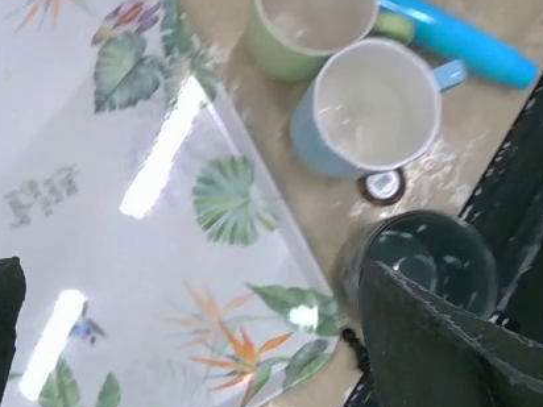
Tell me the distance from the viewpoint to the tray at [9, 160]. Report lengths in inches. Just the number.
16.2
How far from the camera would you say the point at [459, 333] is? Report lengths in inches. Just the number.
3.8
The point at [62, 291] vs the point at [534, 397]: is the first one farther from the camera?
yes
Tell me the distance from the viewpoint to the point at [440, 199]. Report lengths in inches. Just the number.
18.7
